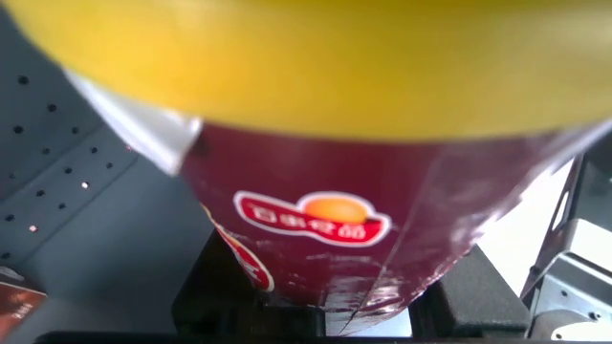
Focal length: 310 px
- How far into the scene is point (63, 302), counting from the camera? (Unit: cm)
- Around 23.6 cm
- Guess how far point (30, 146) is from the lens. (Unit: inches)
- Around 8.8 in
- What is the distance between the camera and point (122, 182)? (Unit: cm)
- Around 29.2 cm
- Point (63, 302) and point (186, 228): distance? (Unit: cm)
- Around 10.2 cm
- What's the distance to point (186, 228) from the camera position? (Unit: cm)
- Around 26.9 cm
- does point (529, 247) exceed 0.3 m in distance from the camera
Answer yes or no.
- Yes
